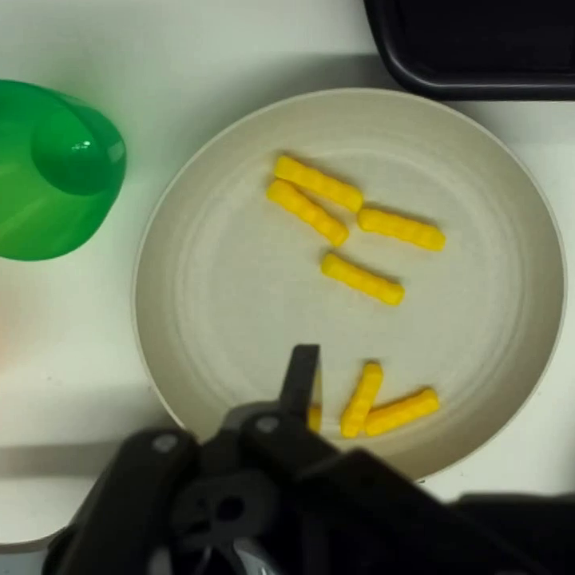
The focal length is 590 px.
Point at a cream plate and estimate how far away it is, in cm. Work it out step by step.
Location: (193, 264)
Opposite edges: (145, 233), (562, 318)
Apparent size = √((562 - 145)² + (318 - 233)²) = 426 px
Actual size ≈ 24.2 cm
Depth = focal length · actual size / apparent size = 590 · 24.2 / 426 = 33.5 cm
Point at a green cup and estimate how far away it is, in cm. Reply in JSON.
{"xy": [1, 184], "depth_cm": 27.6}
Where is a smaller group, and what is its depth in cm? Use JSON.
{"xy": [402, 410], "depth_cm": 37.9}
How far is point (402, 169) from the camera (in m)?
0.331
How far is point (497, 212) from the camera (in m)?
0.339
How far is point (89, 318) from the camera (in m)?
0.354
